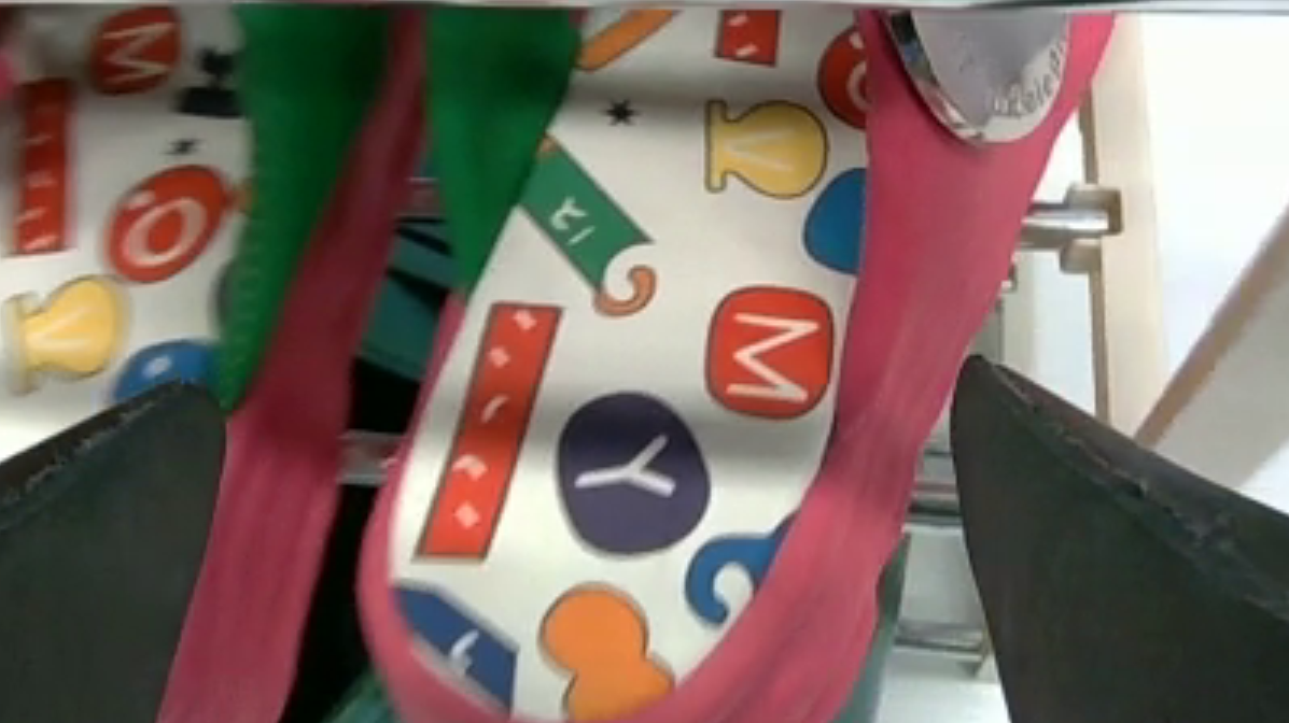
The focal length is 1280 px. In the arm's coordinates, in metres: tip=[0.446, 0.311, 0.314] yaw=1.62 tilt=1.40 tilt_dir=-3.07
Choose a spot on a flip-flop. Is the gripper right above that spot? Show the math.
Flip-flop: pixel (680, 405)
Going straight down, the gripper lands at: (649, 534)
Error right in the picture: about 0.006 m
Error up in the picture: about 0.021 m
Picture right, in the arm's axes = (cos(yaw), sin(yaw)) = (cos(1.62), sin(1.62)) = (-0.049, 0.999)
Picture up, in the arm's axes = (-sin(yaw), cos(yaw)) = (-0.999, -0.049)
Move = error right * picture right + error up * picture up = 0.006 * (-0.049, 0.999) + 0.021 * (-0.999, -0.049) = (-0.021, 0.005) m
Goal = tip + move = (0.446, 0.311) + (-0.021, 0.005) = (0.425, 0.316) m
Distance to move = sqrt((-0.021)^2 + 0.005^2) = 0.022 m
Lined up (within 0.02 m)? 0.022 >= 0.02, so no
